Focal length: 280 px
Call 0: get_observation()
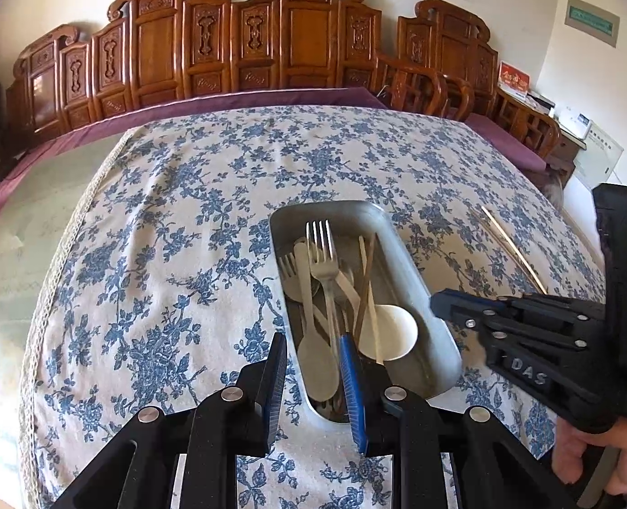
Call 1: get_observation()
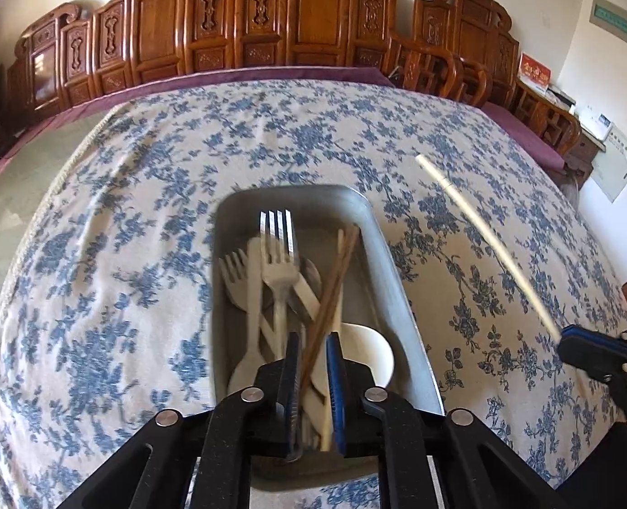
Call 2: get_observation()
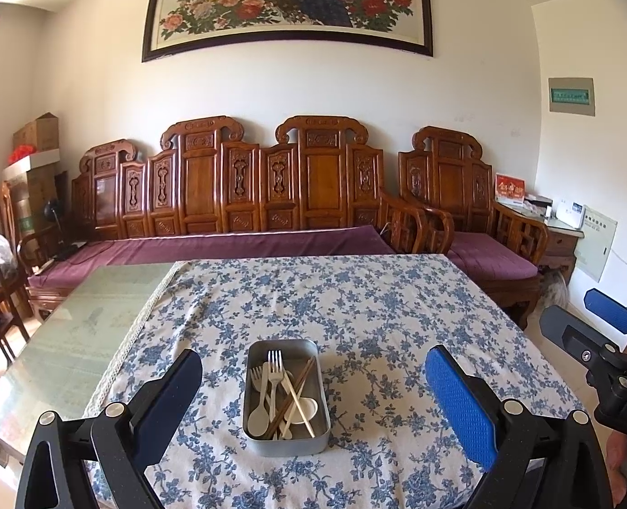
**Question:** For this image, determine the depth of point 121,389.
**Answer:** 39.8 cm

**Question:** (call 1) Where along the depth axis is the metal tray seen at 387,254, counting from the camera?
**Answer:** 19.0 cm

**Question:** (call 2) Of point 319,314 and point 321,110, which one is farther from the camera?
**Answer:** Point 321,110

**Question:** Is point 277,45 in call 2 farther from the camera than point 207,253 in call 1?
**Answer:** Yes

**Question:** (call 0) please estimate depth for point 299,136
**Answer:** 51.5 cm

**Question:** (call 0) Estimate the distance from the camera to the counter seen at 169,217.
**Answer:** 33.7 cm

